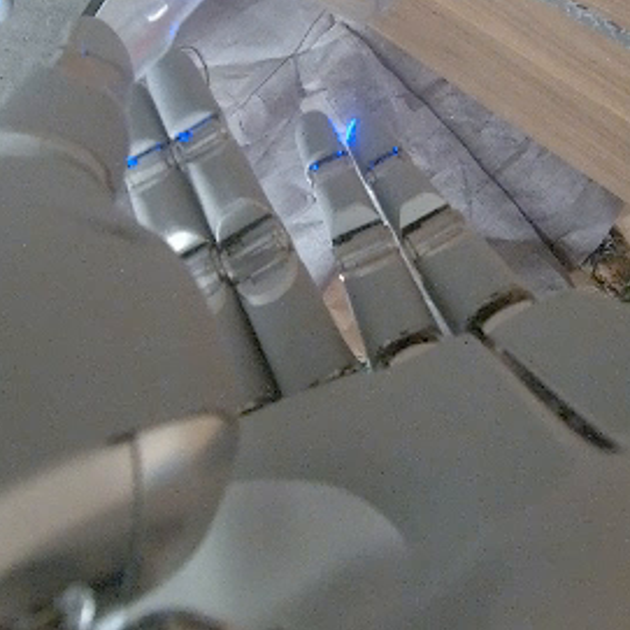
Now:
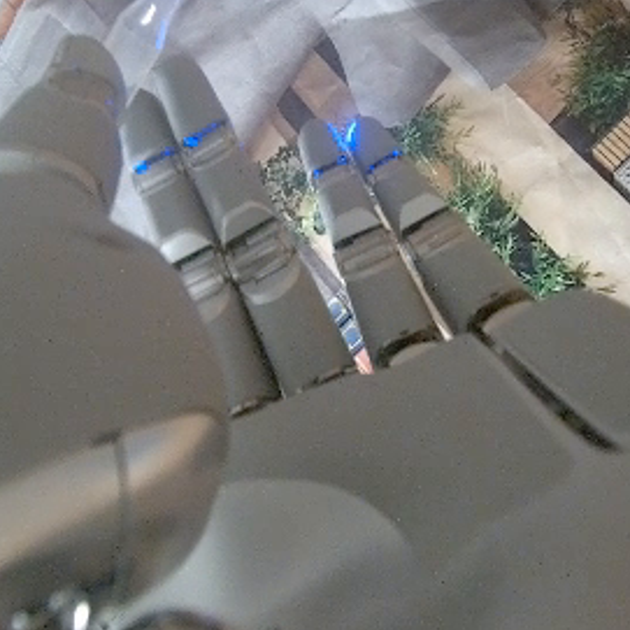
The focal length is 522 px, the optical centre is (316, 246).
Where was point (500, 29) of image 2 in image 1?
[528, 274]
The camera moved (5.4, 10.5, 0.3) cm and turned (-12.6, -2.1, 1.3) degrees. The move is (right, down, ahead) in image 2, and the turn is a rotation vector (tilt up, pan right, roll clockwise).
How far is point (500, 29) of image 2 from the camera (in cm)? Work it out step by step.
Match in image 1: (528, 274)
Lens distortion: small, but non-square pixels can throw off triangulation
Depth ~ 52.2 cm
